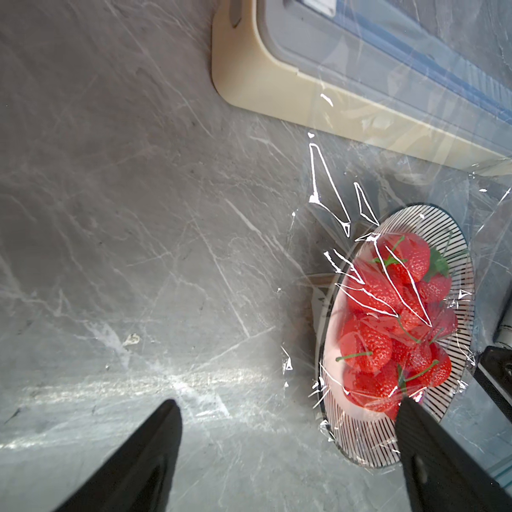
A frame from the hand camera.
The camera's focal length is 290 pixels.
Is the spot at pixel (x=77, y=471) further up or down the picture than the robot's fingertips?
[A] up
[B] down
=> B
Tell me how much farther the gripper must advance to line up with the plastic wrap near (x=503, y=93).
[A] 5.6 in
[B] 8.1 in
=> B
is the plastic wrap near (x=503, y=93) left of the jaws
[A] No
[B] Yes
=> A
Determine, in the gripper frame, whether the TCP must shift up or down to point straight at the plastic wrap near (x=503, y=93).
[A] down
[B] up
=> B
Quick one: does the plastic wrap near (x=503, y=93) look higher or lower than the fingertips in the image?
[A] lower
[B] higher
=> B
